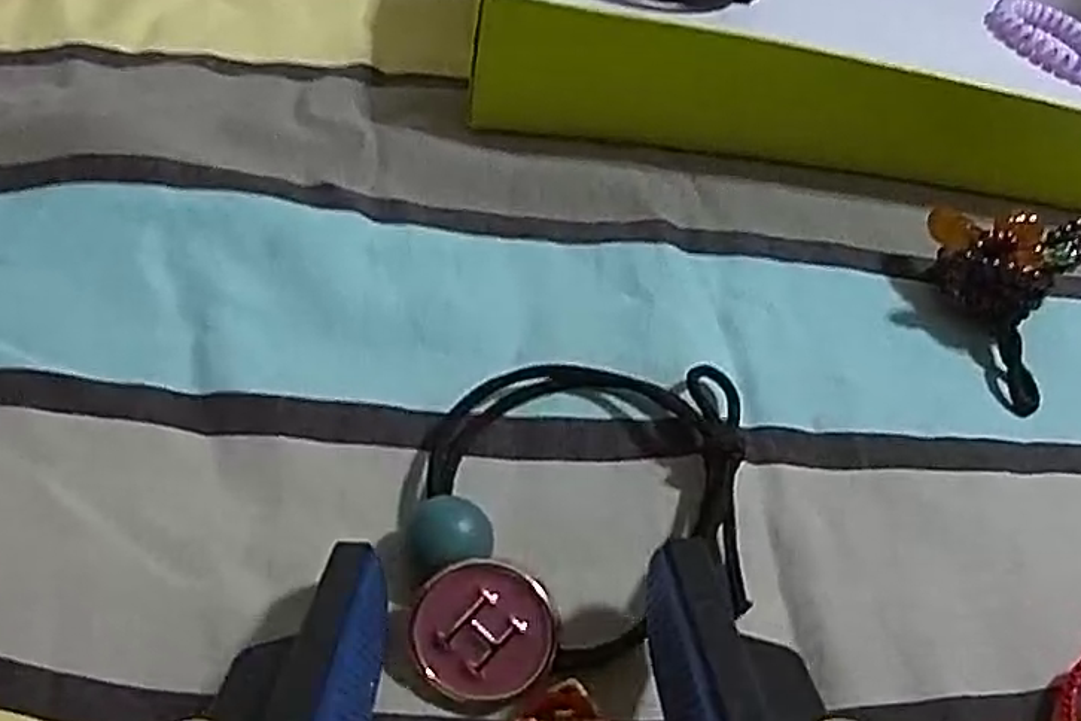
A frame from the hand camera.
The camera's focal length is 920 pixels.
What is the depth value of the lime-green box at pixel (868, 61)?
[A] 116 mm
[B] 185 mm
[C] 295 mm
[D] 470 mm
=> B
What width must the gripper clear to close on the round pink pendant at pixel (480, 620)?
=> 20 mm.
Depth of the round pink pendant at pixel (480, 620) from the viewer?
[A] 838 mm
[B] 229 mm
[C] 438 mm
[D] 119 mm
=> D
